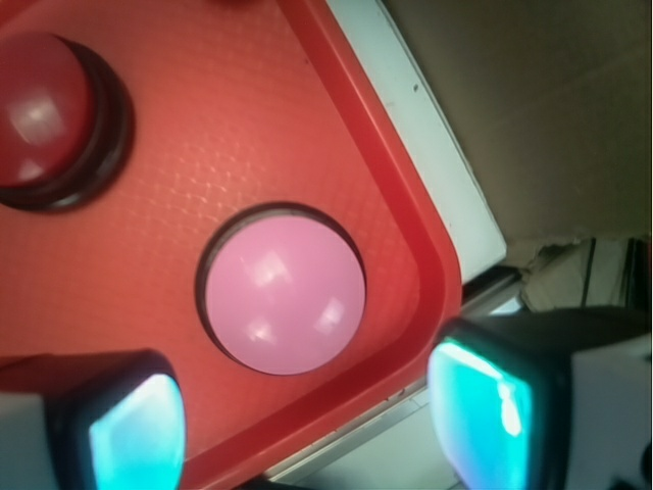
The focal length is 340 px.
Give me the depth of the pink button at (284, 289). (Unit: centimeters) Looks like 14.6 cm.
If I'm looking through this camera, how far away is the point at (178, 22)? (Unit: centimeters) Maybe 16.8 cm.
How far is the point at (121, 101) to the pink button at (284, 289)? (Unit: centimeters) That's roughly 12.0 cm.
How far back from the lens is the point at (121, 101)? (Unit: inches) Around 6.2 in.
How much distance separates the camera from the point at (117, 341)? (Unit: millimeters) About 169 mm from the camera.
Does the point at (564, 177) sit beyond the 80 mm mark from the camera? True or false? true
